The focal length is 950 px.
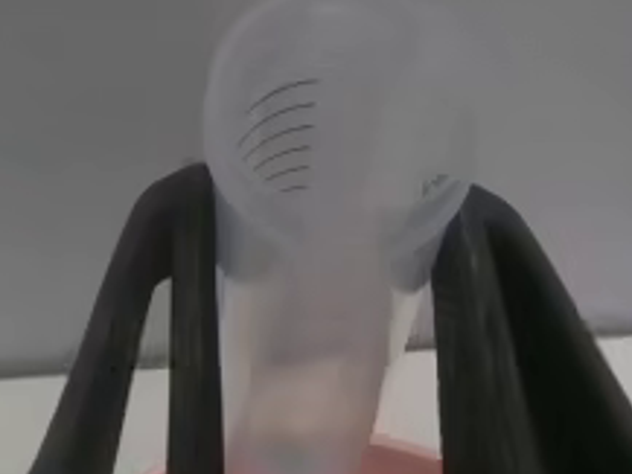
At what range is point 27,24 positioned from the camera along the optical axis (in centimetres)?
21.5

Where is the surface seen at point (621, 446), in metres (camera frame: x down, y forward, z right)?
(0.019, 0.087, 0.027)

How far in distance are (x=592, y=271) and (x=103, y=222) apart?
0.531 feet

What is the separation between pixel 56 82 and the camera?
23.1 centimetres

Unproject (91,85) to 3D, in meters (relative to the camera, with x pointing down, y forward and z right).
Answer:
(-0.038, 0.233, -0.056)

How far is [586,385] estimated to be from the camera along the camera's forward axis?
0.093 m

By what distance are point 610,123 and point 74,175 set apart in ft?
0.483

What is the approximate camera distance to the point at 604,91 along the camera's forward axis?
252 millimetres

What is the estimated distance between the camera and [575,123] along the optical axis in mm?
261

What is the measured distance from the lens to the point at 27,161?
0.254 metres

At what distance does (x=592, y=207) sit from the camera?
293mm

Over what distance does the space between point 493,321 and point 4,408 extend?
273 mm

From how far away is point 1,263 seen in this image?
0.958 feet
